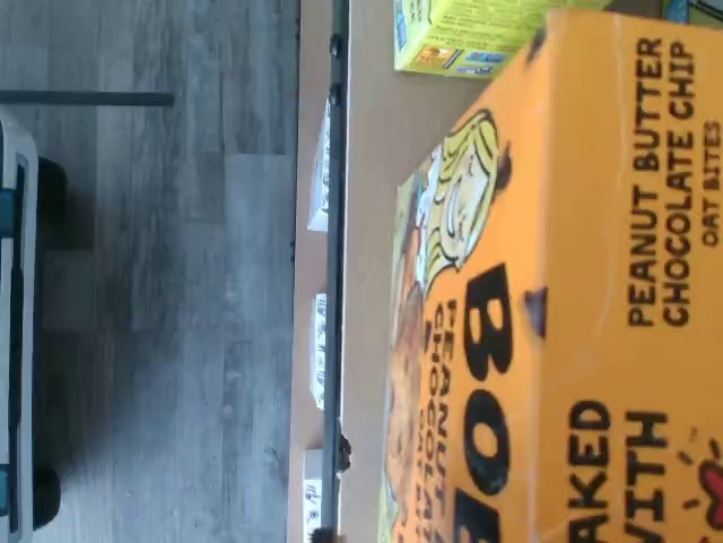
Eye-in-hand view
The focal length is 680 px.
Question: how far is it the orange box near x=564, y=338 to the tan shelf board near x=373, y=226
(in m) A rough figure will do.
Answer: 0.15 metres.

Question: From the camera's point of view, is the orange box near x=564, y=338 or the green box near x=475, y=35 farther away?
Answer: The green box.

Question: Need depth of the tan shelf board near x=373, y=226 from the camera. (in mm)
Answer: 257 millimetres.

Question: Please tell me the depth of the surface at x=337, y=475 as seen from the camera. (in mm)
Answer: 255 millimetres.

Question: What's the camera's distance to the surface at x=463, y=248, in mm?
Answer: 148 millimetres.

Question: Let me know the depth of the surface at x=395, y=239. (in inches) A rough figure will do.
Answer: 10 inches.

